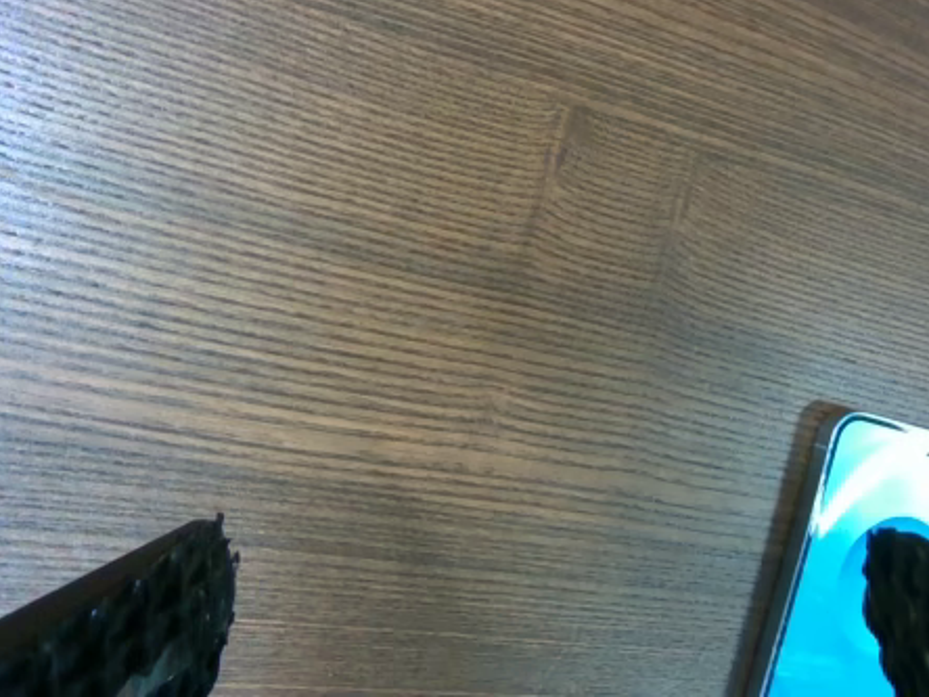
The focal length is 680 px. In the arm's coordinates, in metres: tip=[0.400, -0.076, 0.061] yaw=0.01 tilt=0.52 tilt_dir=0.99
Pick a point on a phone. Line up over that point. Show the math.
Phone: pixel (898, 476)
Where the gripper would land: (465, 448)
Error right in the image ≈ 0.127 m
Error up in the image ≈ -0.014 m
Image right, in the arm's axes = (cos(yaw), sin(yaw)) = (cos(0.01), sin(0.01)) = (1.000, 0.010)
Image up, in the arm's axes = (-sin(yaw), cos(yaw)) = (-0.010, 1.000)
Move = error right · image right + error up · image up = 0.127 · (1.000, 0.010) + (-0.014) · (-0.010, 1.000) = (0.127, -0.013) m
Target = tip + move = (0.400, -0.076) + (0.127, -0.013) = (0.527, -0.089) m
Distance to move = √(0.127² + (-0.013)²) = 0.128 m
Lined up before the move (within 0.02 m)? 0.128 ≥ 0.02, so no
